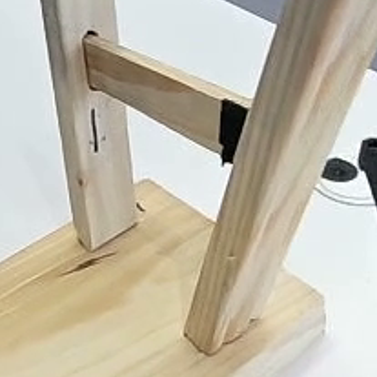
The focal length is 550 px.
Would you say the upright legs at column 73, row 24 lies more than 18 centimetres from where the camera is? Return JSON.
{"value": true}
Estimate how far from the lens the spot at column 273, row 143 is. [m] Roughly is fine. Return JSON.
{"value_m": 0.18}
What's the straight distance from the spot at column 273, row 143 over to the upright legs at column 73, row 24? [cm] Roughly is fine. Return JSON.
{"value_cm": 12}
